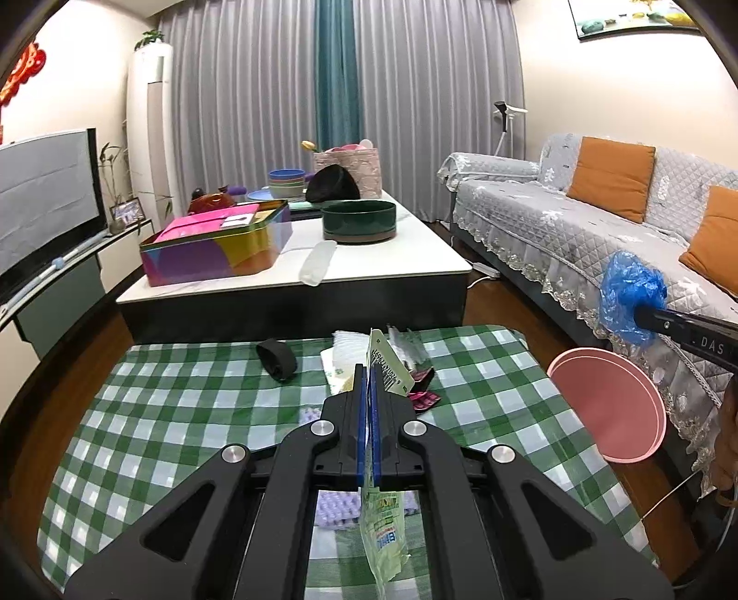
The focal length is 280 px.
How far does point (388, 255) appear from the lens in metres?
0.448

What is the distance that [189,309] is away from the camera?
378mm

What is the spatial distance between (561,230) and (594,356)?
544 mm

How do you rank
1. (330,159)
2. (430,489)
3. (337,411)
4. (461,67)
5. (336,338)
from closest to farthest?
(430,489) < (337,411) < (336,338) < (330,159) < (461,67)

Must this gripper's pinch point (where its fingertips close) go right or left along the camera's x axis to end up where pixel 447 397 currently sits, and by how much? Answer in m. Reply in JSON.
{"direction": "right", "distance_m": 0.093}

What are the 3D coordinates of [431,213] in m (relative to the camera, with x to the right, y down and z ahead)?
(0.520, -0.731, 2.253)

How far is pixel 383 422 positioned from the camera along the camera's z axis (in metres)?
0.086

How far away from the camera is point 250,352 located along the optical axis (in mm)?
398

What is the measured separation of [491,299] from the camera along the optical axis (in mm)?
1138

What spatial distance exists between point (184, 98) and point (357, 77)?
141.4 cm

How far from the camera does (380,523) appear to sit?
0.109 metres

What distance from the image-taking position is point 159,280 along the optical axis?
38.5cm

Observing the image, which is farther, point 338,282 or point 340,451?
point 338,282

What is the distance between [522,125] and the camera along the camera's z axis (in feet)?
6.042

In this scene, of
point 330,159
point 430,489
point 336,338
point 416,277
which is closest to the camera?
point 430,489

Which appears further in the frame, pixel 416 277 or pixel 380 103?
pixel 380 103

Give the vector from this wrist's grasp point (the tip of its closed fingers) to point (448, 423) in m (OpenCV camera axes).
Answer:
(0.087, 0.099, 0.154)

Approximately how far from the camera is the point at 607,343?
609 millimetres

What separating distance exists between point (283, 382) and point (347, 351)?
0.319 ft

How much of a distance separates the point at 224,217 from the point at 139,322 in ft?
0.805

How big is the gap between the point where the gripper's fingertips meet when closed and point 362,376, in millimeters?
16

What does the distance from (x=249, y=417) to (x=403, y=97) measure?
7.510 feet

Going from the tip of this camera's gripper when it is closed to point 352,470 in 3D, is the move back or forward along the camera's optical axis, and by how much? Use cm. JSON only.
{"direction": "back", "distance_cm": 6.4}

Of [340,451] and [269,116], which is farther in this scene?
[269,116]

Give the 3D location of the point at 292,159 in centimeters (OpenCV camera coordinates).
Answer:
(-58.6, -107.8, 190.9)

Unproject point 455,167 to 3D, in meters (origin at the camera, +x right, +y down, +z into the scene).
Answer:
(0.541, -0.843, 1.592)

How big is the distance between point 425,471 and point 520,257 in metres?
1.157
